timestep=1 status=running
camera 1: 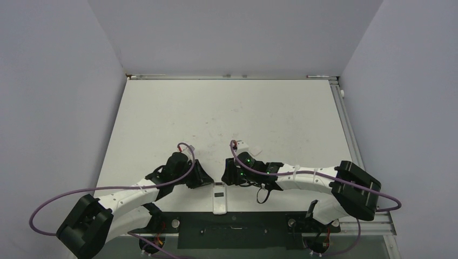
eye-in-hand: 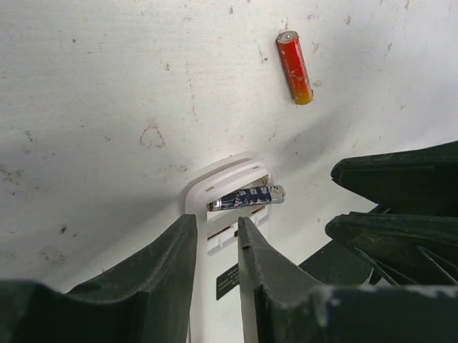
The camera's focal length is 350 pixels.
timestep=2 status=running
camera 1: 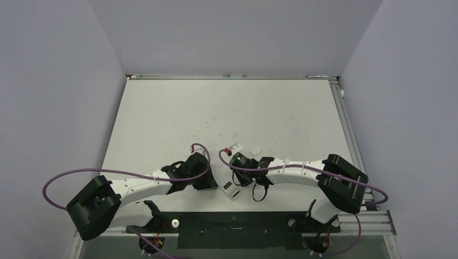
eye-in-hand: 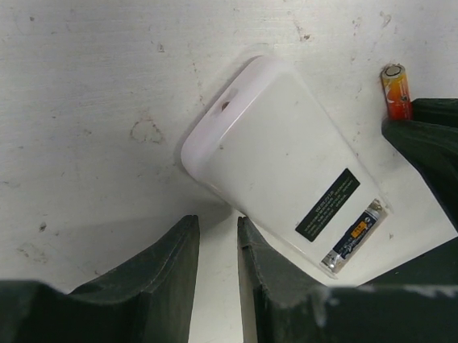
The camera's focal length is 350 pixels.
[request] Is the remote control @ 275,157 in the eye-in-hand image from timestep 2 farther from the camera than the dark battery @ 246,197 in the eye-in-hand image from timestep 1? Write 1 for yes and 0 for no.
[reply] 0
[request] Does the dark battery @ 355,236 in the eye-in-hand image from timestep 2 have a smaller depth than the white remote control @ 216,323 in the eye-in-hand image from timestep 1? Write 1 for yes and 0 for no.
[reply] 1
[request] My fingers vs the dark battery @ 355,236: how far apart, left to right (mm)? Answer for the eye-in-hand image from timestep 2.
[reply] 73 mm to the right.
